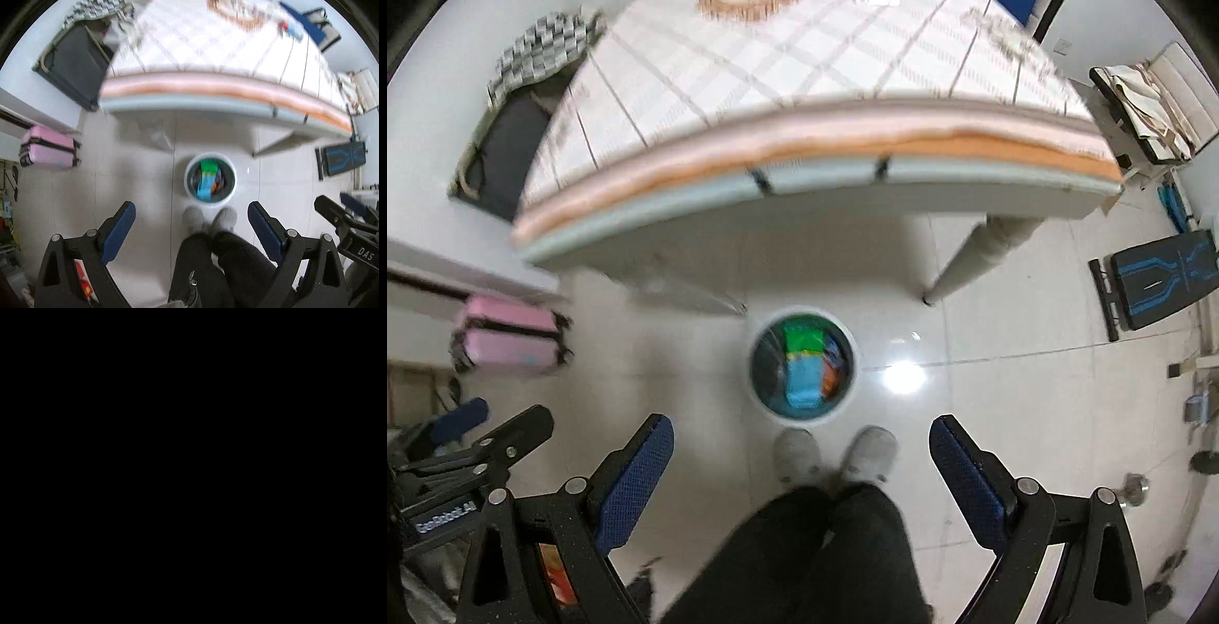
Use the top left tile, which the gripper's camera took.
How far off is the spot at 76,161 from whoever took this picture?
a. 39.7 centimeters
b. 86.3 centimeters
b. 86.3 centimeters
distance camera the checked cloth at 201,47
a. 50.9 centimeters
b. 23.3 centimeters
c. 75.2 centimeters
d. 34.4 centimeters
b. 23.3 centimeters
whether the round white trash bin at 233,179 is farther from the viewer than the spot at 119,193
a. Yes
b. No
b. No
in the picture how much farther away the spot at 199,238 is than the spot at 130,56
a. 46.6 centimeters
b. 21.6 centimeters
a. 46.6 centimeters
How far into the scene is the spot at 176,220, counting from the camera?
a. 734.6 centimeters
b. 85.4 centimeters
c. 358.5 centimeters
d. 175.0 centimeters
b. 85.4 centimeters
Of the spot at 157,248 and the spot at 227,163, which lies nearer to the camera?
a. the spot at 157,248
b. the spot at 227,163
b. the spot at 227,163
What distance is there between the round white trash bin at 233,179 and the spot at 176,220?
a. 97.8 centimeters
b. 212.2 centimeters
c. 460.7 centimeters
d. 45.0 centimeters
d. 45.0 centimeters
